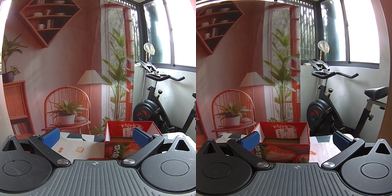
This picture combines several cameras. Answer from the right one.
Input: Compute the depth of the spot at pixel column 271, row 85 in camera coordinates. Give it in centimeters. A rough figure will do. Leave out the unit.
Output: 104
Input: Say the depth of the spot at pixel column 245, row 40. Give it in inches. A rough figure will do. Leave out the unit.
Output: 33
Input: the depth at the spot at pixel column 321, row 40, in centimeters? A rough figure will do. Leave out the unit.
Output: 168
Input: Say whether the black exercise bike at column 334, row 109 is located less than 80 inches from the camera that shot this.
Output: yes
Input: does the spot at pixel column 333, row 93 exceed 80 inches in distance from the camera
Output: no
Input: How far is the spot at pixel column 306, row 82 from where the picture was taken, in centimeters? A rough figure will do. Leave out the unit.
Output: 160
